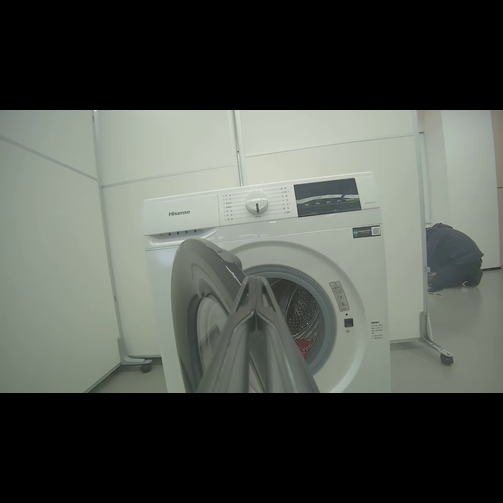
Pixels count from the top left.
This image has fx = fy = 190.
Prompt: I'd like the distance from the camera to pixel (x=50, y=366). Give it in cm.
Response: ~76.2 cm

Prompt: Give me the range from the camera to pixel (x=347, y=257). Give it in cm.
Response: ~45.0 cm

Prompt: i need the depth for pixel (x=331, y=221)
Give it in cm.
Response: ~45.2 cm

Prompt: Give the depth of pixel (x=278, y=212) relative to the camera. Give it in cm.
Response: ~46.3 cm

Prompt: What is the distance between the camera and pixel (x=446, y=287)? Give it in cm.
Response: ~212.6 cm

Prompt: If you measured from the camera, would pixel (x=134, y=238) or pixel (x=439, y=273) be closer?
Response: pixel (x=134, y=238)

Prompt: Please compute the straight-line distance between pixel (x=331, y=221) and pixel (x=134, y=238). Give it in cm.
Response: ~113.3 cm

